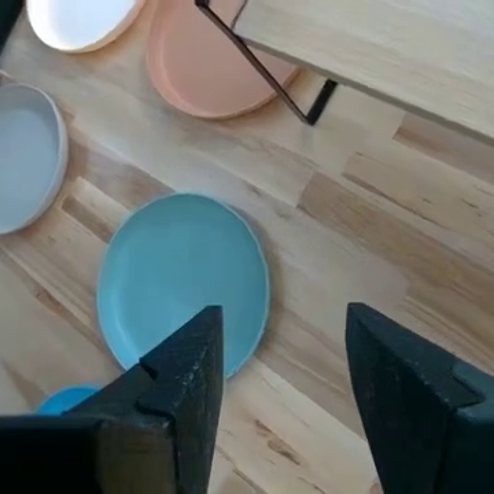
[request] You're trying to reach the teal plate @ (185, 262). Move left or right?
[reply] left
[request] How far forward until the jaws are level with the teal plate @ (185, 262)? Roughly is fine.
[reply] 31 cm
